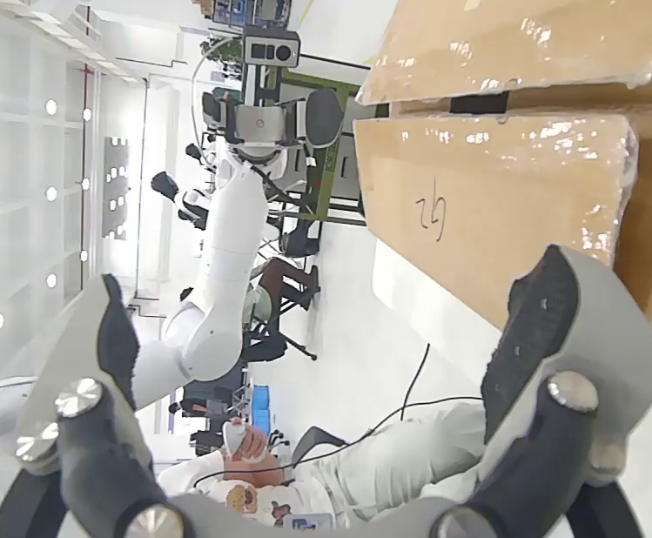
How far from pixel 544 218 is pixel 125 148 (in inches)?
282.23

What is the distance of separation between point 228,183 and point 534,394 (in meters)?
0.51

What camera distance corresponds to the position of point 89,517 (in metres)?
0.06

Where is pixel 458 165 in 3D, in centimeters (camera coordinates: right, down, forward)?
(7.9, -6.2, 25.1)

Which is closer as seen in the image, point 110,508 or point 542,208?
point 110,508

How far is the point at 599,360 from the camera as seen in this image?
0.08 metres

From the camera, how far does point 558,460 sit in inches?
2.64

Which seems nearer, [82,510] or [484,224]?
[82,510]

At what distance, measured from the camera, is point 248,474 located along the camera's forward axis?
1.00 meters

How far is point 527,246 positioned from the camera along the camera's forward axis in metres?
0.20

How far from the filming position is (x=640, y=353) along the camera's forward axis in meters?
0.08

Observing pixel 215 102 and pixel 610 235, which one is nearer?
pixel 610 235

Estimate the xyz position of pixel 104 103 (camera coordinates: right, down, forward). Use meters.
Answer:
(-3.412, -2.526, 6.229)

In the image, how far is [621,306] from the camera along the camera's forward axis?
8.0 centimetres

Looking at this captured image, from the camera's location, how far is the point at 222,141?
51.2 cm

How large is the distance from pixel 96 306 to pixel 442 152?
22.7 centimetres

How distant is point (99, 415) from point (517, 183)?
195 millimetres

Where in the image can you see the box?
[569, 98]
